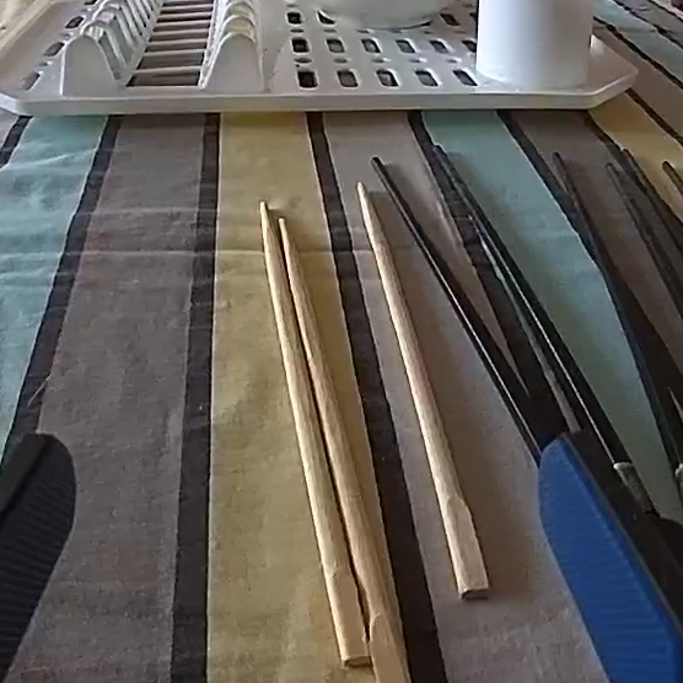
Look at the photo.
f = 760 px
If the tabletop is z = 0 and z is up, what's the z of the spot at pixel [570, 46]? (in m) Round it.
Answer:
approximately 0.04 m
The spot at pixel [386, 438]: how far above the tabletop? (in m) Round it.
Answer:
approximately 0.00 m
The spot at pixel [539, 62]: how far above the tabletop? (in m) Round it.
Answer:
approximately 0.03 m
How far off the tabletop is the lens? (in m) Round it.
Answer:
approximately 0.16 m
